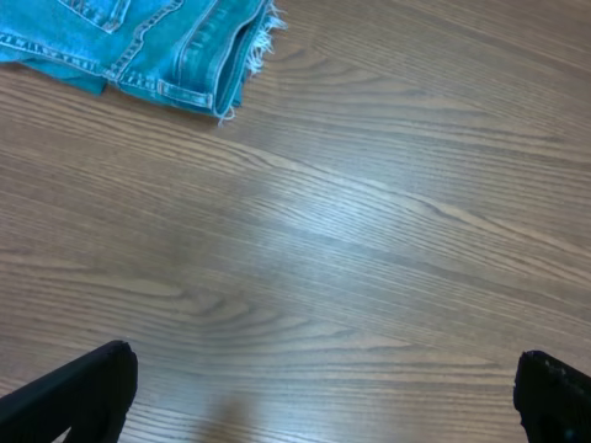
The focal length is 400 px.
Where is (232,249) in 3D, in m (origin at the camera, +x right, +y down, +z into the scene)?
(-0.065, 0.029, 0.426)

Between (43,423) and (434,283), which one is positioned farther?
(434,283)

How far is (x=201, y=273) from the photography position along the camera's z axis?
16.64 inches

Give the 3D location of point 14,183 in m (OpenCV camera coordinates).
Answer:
(-0.274, -0.037, 0.412)

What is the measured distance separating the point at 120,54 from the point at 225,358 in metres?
0.306

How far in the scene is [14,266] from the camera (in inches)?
16.10

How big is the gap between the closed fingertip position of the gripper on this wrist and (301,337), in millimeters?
346

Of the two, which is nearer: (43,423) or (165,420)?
(43,423)

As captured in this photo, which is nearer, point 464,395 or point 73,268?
point 73,268

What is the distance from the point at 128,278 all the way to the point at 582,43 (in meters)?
0.602

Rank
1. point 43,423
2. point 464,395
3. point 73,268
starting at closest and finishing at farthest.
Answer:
point 43,423 < point 73,268 < point 464,395

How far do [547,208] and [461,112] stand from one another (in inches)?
6.20

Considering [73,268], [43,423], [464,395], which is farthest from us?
[464,395]

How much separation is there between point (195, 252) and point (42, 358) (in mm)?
176

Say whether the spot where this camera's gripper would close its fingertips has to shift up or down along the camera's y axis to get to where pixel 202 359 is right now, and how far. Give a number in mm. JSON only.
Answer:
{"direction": "down", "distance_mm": 109}

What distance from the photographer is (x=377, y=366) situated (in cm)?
43.4

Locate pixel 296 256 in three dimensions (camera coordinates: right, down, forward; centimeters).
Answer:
(0.1, 3.8, 43.1)

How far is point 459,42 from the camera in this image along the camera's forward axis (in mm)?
457

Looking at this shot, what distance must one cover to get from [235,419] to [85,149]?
31.5 cm

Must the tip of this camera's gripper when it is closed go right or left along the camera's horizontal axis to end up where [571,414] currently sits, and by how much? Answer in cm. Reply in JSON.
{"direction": "right", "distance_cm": 4.5}

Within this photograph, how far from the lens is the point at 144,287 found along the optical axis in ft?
1.371

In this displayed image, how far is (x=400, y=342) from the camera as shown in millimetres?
437

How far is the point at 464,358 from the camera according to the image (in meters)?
0.443

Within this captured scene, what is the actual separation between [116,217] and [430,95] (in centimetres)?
36.6

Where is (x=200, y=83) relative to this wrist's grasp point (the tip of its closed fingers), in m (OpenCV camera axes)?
(-0.088, -0.152, 0.255)

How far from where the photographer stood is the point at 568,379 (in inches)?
2.84

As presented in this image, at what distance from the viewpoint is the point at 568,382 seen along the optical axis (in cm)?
7.2
